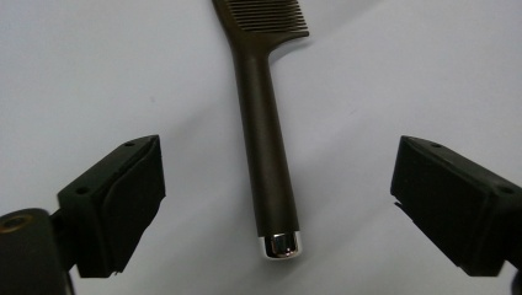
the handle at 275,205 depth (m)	0.121
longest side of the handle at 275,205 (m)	0.092
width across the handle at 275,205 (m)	0.018
